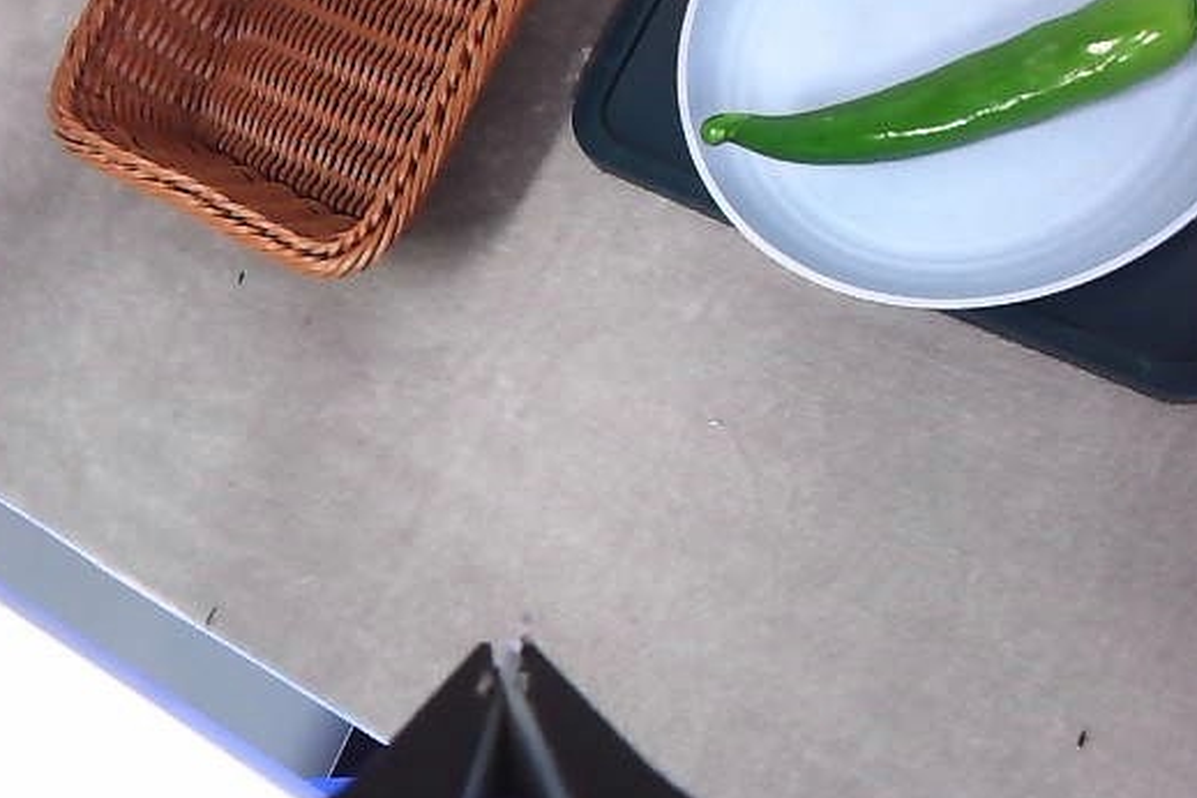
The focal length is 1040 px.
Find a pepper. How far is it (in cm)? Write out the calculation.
Pixel: (960, 88)
Endpoints: (959, 59), (984, 138)
Apparent size = √((984 − 959)² + (138 − 59)²) = 83 px
Real size ≈ 2.9 cm
Distance from the camera = focal length × real size ÷ apparent size = 1040 × 2.9 ÷ 83 = 36.3 cm
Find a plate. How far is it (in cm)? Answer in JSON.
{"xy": [833, 222], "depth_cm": 39.4}
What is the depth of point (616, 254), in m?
0.427
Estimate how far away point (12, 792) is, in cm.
48.4
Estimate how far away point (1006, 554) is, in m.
0.362
